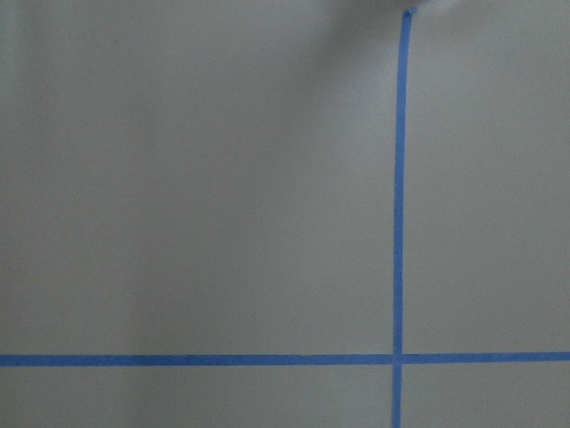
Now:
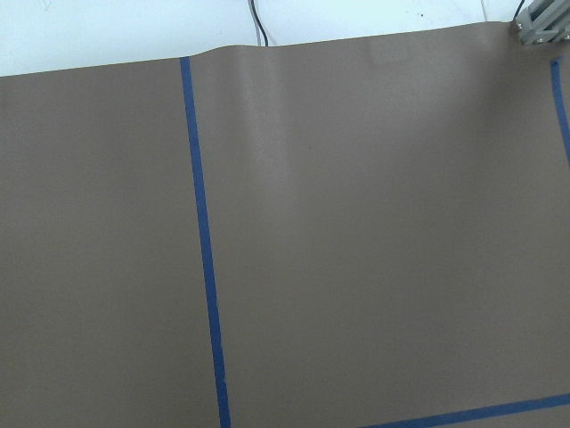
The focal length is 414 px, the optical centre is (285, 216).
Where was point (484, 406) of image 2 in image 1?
[245, 351]
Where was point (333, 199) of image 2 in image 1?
[128, 108]
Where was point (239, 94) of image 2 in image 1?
out of view
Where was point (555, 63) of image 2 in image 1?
[407, 14]
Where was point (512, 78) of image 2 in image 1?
[358, 19]
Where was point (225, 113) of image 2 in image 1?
out of view
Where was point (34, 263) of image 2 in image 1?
out of view
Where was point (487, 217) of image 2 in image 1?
[295, 161]
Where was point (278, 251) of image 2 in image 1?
[51, 153]
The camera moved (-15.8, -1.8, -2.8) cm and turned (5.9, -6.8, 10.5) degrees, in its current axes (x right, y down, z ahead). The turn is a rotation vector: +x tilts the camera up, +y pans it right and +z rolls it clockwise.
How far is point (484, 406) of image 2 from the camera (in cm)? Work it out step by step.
Same point in image 1: (245, 351)
Lens distortion: small
Without the rotation = (245, 351) rotated by (-5.9, 6.8, -10.5) degrees = (324, 400)
Parallax in x = 324 - 484 = -160 px
Pixels from centre = 324 - 285 = 39 px
Depth = (focal length * move right - pixels from centre * move ahead) / parallax = (414 * (-15.8) - 39 * (-2.8)) / (-160) = (-6541.2 - (-109.2)) / (-160) = -6432 / (-160) = 40.2 cm
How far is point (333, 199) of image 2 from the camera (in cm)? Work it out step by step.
Same point in image 1: (128, 108)
Lens distortion: small
Without the rotation = (128, 108) rotated by (-5.9, 6.8, -10.5) degrees = (172, 180)
Parallax in x = 172 - 333 = -161 px
Pixels from centre = 172 - 285 = -113 px
Depth = (focal length * move right - pixels from centre * move ahead) / parallax = (414 * (-15.8) - (-113) * (-2.8)) / (-161) = (-6541.2 - 316.4) / (-161) = -6857.6 / (-161) = 42.6 cm
